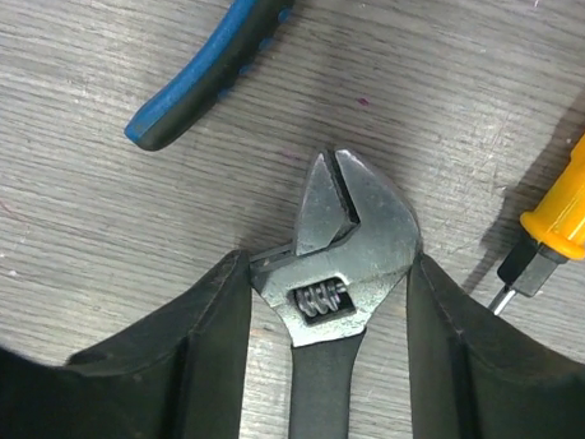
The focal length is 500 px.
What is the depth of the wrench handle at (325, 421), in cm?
17.2
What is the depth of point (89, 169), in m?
0.14
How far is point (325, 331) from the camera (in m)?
0.15
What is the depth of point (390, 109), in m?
0.13
